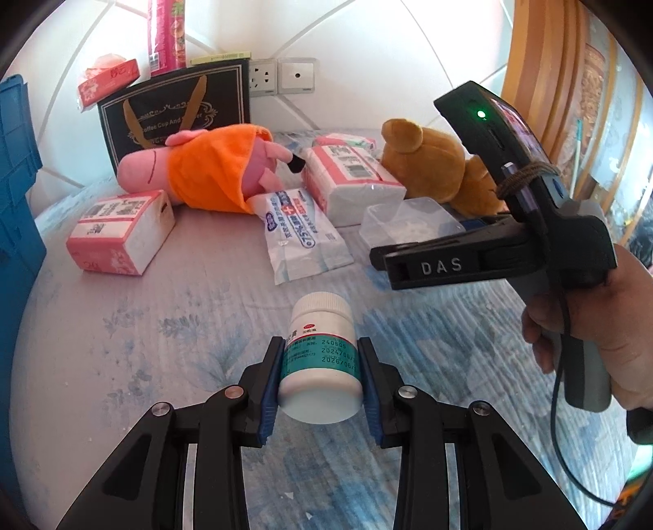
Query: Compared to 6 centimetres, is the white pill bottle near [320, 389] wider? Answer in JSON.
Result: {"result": false}
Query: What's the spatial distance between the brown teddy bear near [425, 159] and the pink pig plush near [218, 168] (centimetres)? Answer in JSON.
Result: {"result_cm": 20.7}
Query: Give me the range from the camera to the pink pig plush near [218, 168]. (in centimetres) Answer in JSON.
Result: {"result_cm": 20.4}
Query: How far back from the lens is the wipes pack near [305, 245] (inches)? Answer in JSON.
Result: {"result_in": 8.4}
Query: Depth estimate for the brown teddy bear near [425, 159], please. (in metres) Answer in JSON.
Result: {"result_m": 0.229}
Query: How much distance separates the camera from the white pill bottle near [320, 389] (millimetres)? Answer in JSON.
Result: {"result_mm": 83}
